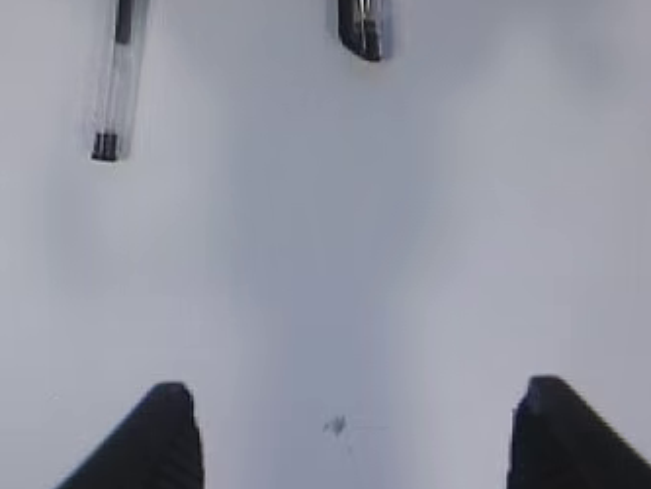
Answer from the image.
how far away is the spot at (362, 120) from the camera in this shot
Round it. -> 0.30 metres
Tell me the distance between the camera and the spot at (270, 366). Round it. -> 0.31 metres
In this picture, how far from the camera is the spot at (245, 345)? Round it. -> 0.31 metres
Quick one: depth of the spot at (386, 364)? Round it. -> 0.31 metres
How much distance separates the camera from the spot at (476, 34)? Round it. -> 0.29 metres
Estimate depth: the spot at (139, 327). Round it. -> 0.31 metres
